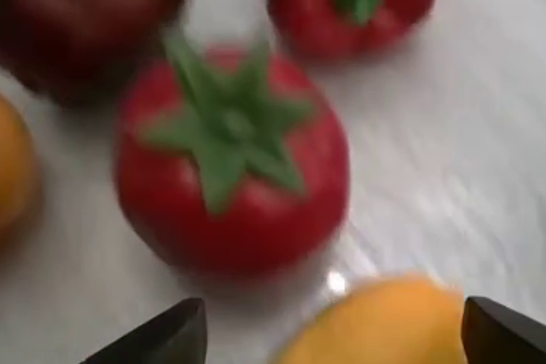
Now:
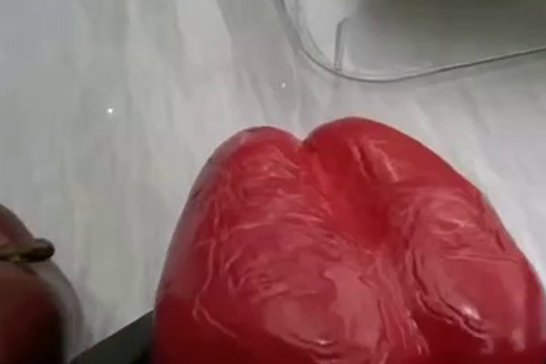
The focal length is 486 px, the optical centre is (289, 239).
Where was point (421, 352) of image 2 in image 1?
out of view
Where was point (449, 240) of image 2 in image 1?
out of view
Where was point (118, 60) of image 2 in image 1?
out of view
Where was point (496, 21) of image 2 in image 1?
out of view
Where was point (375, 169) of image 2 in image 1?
out of view
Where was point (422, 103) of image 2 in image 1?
out of view
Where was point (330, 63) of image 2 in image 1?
out of view
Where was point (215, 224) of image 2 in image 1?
out of view
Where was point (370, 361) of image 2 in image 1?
out of view
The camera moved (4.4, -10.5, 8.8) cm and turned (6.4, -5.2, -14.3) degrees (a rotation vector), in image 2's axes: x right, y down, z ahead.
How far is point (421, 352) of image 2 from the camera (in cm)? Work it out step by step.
Match in image 1: out of view, so can't triangulate
Depth by eye ≈ 6.6 cm
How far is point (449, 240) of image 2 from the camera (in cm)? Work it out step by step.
Match in image 1: out of view, so can't triangulate
Depth by eye ≈ 7.4 cm
